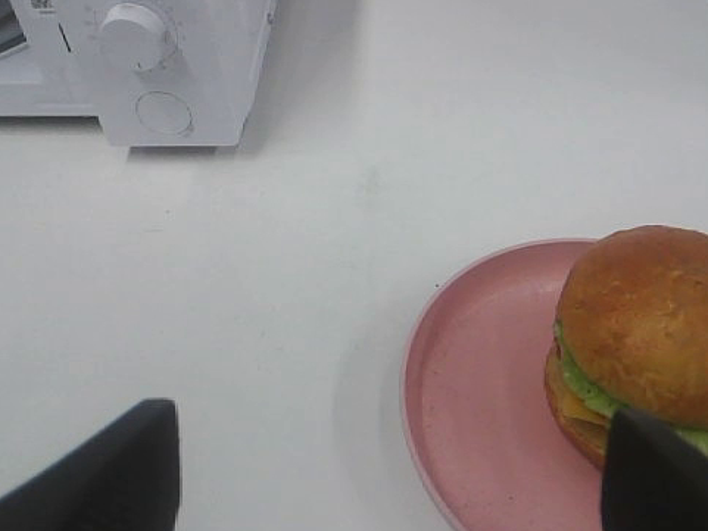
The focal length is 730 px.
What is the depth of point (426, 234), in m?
0.477
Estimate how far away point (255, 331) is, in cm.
42.9
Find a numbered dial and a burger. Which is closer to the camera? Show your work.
Numbered dial: pixel (136, 37), depth ≈ 43.1 cm
Burger: pixel (671, 324), depth ≈ 31.1 cm
Depths: 31.1 < 43.1
Answer: burger
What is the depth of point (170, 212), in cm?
49.5
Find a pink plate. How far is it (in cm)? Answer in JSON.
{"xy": [508, 481], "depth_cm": 36.2}
